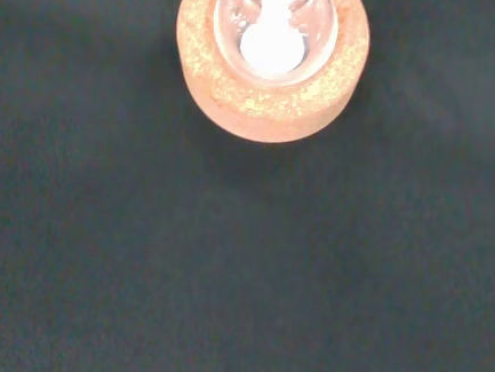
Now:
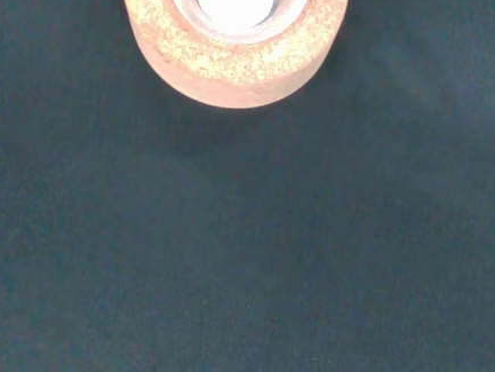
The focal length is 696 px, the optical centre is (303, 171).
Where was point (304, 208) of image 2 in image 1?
[344, 226]
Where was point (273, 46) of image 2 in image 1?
[308, 86]
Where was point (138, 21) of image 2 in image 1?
[194, 74]
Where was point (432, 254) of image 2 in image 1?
[461, 259]
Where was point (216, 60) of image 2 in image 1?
[261, 101]
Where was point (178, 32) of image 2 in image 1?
[228, 80]
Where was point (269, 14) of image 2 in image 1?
[302, 60]
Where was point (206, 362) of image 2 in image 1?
[269, 365]
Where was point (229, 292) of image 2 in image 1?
[284, 303]
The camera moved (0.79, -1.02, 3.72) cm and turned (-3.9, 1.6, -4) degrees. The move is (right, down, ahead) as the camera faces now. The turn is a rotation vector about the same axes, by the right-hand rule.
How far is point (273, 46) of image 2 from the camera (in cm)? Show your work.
Same point in image 1: (308, 86)
Lens distortion: small
With the camera's turn undone = (308, 86) rotated by (3.9, -1.6, 4) degrees = (296, 37)
Disparity in x = 296 - 273 = 23 px
Pixels from centre = 296 - 303 = -7 px
Depth = (focal length * move right - pixels from centre * move ahead) / disparity = (696 * 0.79 - (-7) * 3.72) / 23 = (549.84 - (-26.04)) / 23 = 575.88 / 23 = 25.0 cm
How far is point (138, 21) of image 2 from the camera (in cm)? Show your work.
Same point in image 1: (194, 74)
Lens distortion: small
With the camera's turn undone = (194, 74) rotated by (3.9, -1.6, 4) degrees = (181, 16)
Disparity in x = 181 - 138 = 43 px
Pixels from centre = 181 - 303 = -122 px
Depth = (focal length * move right - pixels from centre * move ahead) / disparity = (696 * 0.79 - (-122) * 3.72) / 43 = (549.84 - (-453.84)) / 43 = 1003.68 / 43 = 23.3 cm
